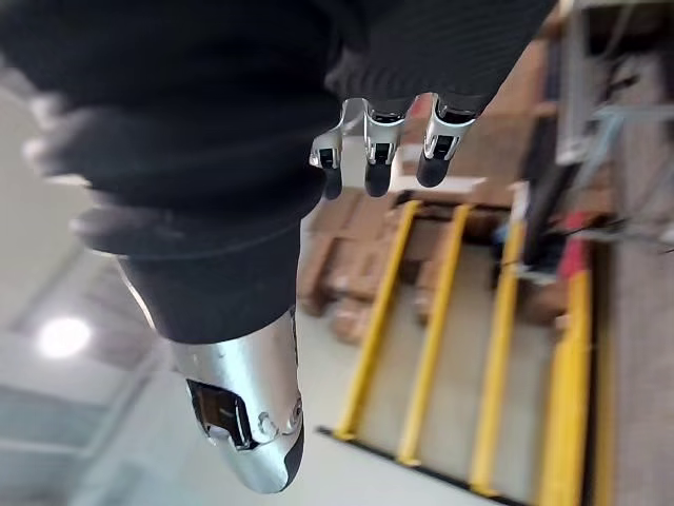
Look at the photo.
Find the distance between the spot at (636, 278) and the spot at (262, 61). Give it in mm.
The Euclidean distance from the spot at (636, 278) to the spot at (262, 61) measures 1635 mm.

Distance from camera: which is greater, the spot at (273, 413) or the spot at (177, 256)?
Measured from the camera, the farther of the spot at (273, 413) and the spot at (177, 256) is the spot at (273, 413).

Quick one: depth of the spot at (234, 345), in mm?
Relative to the camera, the spot at (234, 345) sits at a depth of 80 mm.

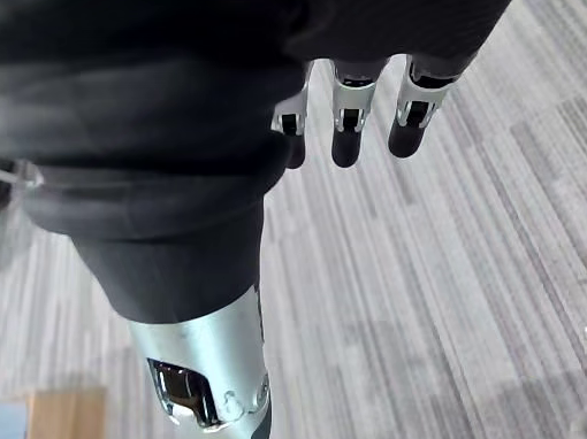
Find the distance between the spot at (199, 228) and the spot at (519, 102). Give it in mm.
The Euclidean distance from the spot at (199, 228) to the spot at (519, 102) measures 739 mm.

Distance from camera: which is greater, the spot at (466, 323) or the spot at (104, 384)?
Measured from the camera, the farther of the spot at (466, 323) and the spot at (104, 384) is the spot at (104, 384).

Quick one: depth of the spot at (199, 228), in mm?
Relative to the camera, the spot at (199, 228) sits at a depth of 51 mm.

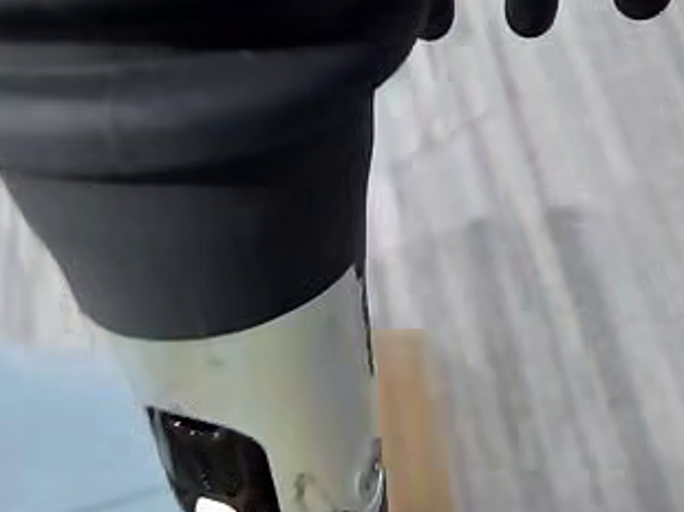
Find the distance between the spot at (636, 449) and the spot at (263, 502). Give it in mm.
The Euclidean distance from the spot at (636, 449) to the spot at (263, 502) measures 559 mm.

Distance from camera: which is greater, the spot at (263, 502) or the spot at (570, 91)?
Measured from the camera, the farther of the spot at (263, 502) and the spot at (570, 91) is the spot at (570, 91).

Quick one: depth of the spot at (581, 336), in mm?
Relative to the camera, the spot at (581, 336) sits at a depth of 606 mm.

